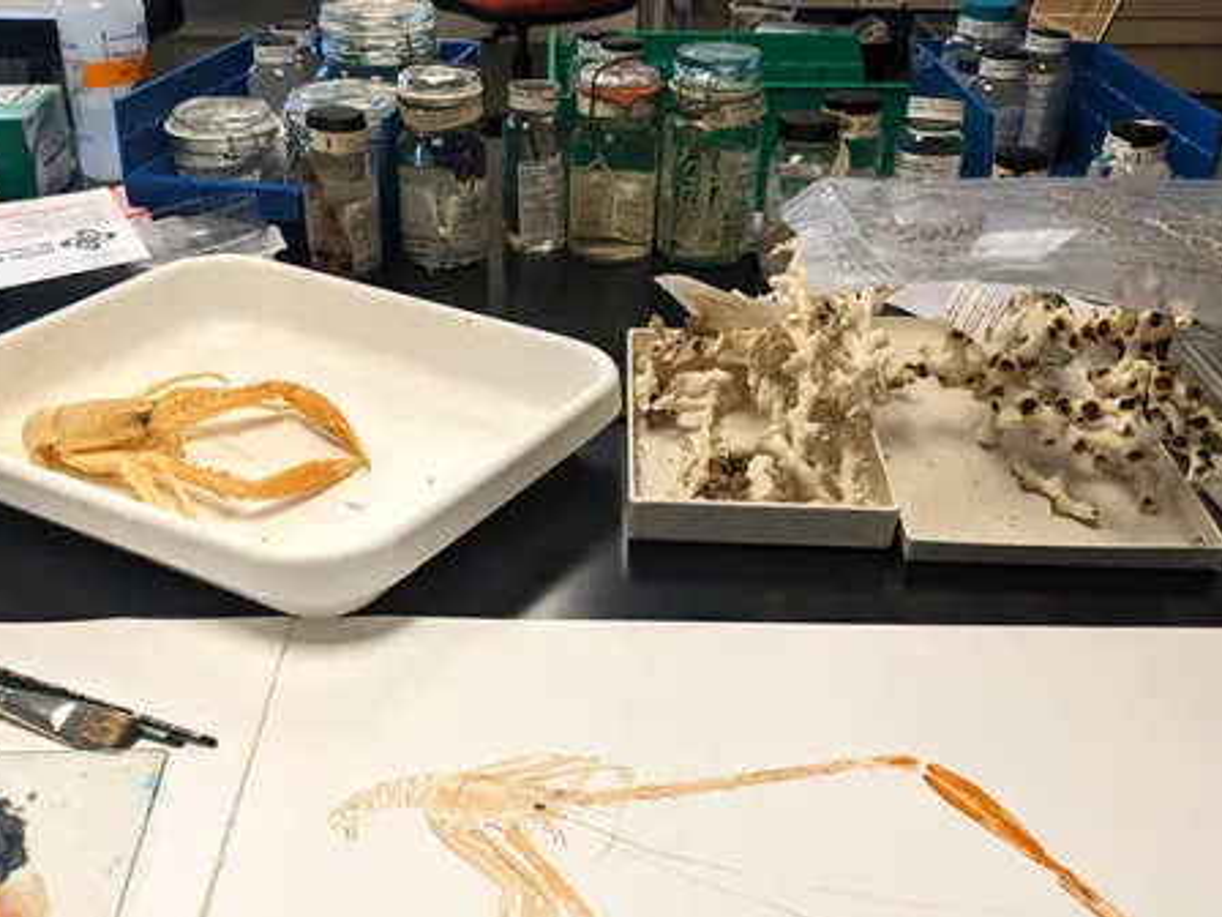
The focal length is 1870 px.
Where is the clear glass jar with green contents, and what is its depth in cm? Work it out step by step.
Position in the image: (710, 154)
Edges: (702, 263), (721, 45)
Apparent size = sqrt((721 - 702)^2 + (263 - 45)^2) = 219 px
True size ≈ 14.8 cm
Depth = focal length * true size / apparent size = 1870 * 14.8 / 219 = 126.4 cm
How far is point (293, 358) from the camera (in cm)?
117.3
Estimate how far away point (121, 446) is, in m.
1.044
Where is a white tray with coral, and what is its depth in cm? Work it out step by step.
Position in the image: (1013, 514)
Edges: (876, 421), (1220, 560)
Apparent size = sqrt((1220 - 876)^2 + (560 - 421)^2) = 371 px
True size ≈ 20.4 cm
Depth = focal length * true size / apparent size = 1870 * 20.4 / 371 = 102.8 cm
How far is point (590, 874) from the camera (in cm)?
83.1
